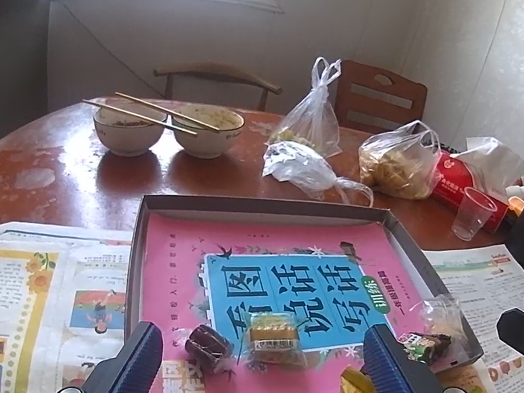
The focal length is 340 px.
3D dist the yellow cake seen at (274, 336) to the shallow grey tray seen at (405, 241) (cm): 22.8
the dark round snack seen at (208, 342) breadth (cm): 2.9
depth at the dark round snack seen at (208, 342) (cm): 22.1
